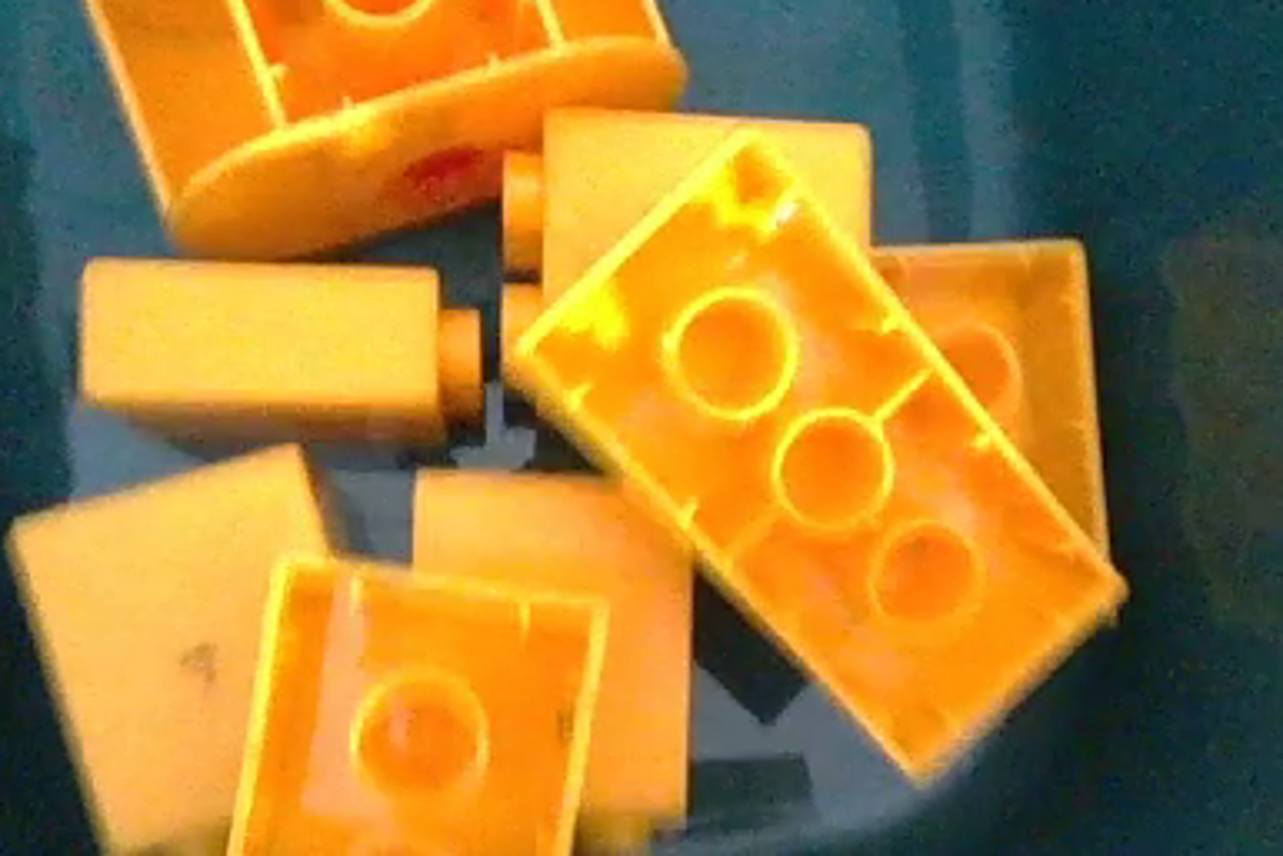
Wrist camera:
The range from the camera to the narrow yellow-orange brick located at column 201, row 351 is 14 centimetres.
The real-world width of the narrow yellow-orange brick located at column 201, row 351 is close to 2 centimetres.
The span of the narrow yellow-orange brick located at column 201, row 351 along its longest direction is 4 centimetres.
